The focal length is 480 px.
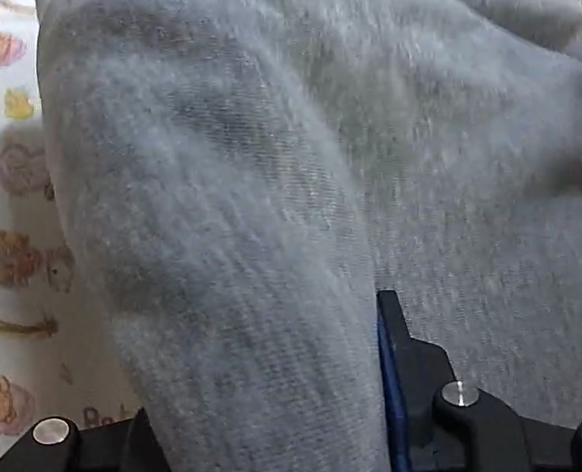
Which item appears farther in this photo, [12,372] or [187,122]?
[12,372]

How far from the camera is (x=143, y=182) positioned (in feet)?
0.25

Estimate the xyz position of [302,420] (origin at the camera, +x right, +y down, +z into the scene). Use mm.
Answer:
(1, 28, 67)

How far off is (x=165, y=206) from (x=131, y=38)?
0.04 metres

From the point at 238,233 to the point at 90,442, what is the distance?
1.89 inches

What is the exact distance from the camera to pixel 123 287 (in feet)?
0.24

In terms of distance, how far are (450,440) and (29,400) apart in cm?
15.4

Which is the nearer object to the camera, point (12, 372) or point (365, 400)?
point (365, 400)

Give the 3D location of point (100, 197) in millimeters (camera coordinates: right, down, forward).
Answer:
(-33, -6, 78)

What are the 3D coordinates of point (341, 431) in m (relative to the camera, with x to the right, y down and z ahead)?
(0.007, 0.030, 0.069)

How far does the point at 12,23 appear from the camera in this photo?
8.08 inches

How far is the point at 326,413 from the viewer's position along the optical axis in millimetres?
69

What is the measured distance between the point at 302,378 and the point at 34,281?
147 millimetres

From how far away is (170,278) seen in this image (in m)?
0.07

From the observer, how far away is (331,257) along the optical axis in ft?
0.28

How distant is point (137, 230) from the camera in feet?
0.24

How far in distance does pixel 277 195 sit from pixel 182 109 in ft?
0.08

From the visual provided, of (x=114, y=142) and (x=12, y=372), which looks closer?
(x=114, y=142)

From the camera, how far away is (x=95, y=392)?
16.7 centimetres

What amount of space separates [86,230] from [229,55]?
0.142 ft

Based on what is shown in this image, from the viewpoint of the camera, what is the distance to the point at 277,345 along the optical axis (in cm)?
7.0
